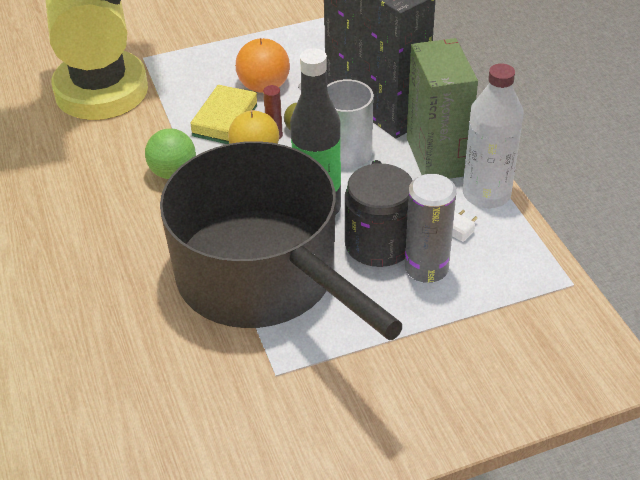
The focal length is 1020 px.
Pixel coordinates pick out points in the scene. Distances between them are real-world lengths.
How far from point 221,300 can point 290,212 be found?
0.637 ft

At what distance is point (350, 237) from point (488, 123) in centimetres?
21.3

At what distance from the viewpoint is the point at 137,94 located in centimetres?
146.5

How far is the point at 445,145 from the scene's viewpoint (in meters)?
1.306

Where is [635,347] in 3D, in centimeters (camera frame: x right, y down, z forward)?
(35.4, 12.1, 114.8)

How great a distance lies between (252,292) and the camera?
113.1cm

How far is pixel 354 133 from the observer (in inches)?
52.23

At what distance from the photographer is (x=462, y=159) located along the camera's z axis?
132.9cm

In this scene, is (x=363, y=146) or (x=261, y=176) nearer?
(x=261, y=176)

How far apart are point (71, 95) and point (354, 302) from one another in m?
0.628

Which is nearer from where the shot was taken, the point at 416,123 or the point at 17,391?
the point at 17,391

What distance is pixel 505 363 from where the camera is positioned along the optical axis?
44.72 inches

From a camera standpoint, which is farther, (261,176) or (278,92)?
(278,92)

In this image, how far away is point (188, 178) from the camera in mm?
1221

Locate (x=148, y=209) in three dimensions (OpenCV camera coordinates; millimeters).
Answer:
(-222, -40, 1325)

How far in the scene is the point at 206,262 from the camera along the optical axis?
1.107 metres

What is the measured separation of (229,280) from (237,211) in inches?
7.96
